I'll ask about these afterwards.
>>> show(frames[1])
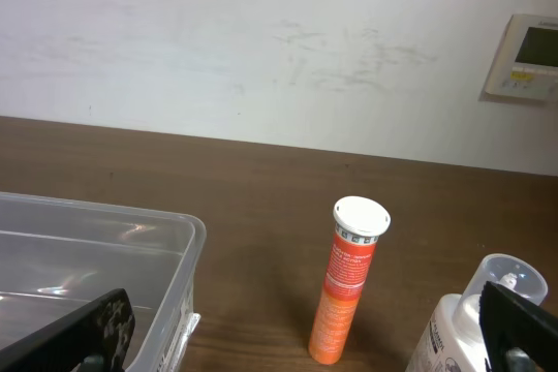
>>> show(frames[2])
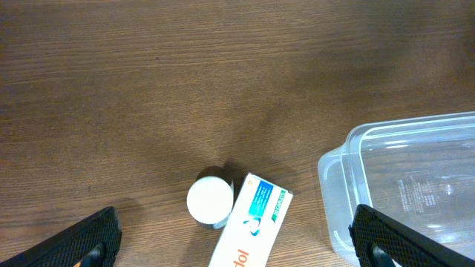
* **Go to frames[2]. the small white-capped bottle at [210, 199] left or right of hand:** left
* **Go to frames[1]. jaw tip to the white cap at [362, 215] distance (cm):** 11.9
